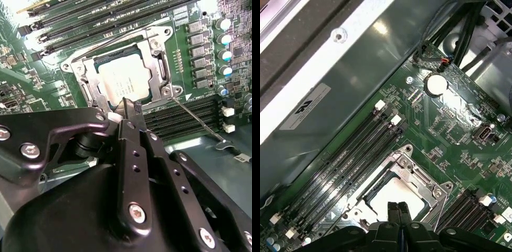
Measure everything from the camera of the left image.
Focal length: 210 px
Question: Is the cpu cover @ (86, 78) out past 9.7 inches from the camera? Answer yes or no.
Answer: No.

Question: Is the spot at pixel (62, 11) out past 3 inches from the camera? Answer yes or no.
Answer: Yes.

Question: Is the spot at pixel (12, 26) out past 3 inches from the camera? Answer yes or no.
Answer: Yes.

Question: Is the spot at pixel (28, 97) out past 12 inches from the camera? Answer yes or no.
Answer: No.

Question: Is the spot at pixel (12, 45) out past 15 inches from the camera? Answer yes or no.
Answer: No.

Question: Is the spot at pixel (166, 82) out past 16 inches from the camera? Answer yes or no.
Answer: No.

